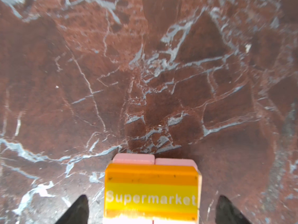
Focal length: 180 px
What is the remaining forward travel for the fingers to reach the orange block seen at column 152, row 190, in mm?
14 millimetres from the fingertips.
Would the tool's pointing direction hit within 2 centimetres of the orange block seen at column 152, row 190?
Yes.
